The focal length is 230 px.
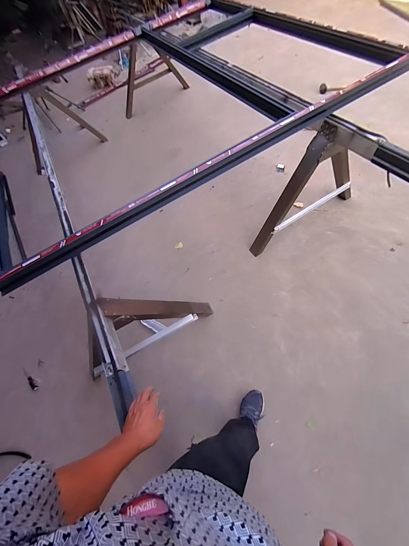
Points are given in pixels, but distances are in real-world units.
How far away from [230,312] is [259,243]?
1.586 ft

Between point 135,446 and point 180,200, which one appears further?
point 180,200

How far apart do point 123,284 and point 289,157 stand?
1.63 meters

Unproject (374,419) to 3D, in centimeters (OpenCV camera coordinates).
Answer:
(80.5, 69.4, 116.8)

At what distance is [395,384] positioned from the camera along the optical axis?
121.8cm

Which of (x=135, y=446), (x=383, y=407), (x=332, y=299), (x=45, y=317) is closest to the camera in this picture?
(x=135, y=446)

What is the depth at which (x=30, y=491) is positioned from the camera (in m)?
0.26

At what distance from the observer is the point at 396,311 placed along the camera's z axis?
1.34 metres

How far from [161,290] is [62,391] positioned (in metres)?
0.81

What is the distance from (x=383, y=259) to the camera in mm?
1507

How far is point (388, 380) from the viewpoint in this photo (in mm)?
1225

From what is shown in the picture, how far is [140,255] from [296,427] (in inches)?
54.60

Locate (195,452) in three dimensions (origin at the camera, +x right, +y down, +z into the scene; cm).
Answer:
(-2.4, 45.1, 59.8)

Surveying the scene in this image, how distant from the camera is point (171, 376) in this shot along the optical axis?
1.26 meters

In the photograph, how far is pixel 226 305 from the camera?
1480 mm

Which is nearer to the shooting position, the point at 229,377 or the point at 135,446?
the point at 135,446

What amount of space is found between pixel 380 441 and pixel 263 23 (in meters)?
2.48

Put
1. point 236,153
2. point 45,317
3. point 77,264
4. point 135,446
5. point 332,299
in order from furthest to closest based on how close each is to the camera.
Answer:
1. point 45,317
2. point 332,299
3. point 236,153
4. point 77,264
5. point 135,446

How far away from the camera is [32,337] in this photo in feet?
5.18

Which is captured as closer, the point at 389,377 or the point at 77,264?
the point at 77,264

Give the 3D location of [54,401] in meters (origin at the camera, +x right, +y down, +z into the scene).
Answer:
(-0.859, 0.736, 1.320)

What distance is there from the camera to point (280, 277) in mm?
1515

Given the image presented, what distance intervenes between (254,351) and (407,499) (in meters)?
0.83
